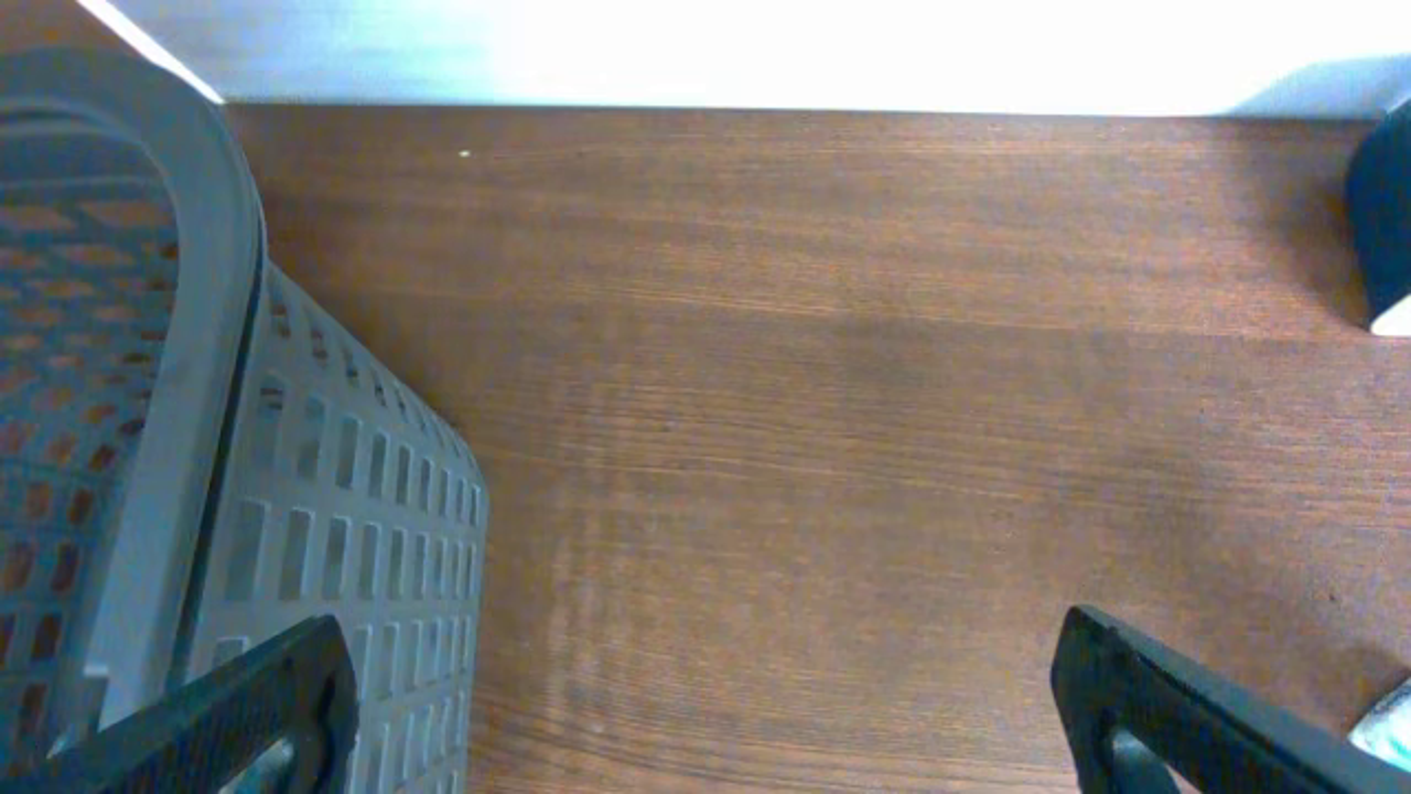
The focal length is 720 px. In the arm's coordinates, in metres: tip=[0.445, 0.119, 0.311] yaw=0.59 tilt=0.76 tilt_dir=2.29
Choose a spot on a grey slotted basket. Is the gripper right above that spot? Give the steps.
Grey slotted basket: at (221, 508)
Where the gripper would land: (771, 629)
Offset right in the image: about -0.122 m
Offset up in the image: about 0.028 m
Image right, in the arm's axes = (cos(yaw), sin(yaw)) = (cos(0.59), sin(0.59)) = (0.831, 0.556)
Image up, in the arm's axes = (-sin(yaw), cos(yaw)) = (-0.556, 0.831)
Move = offset right * image right + offset up * image up = -0.122 * (0.831, 0.556) + 0.028 * (-0.556, 0.831) = (-0.117, -0.045) m
Goal = tip + move = (0.445, 0.119) + (-0.117, -0.045) = (0.328, 0.074) m
Distance to move = sqrt((-0.117)^2 + (-0.045)^2) = 0.125 m
Lined up (within 0.02 m)? 0.125 >= 0.02, so no
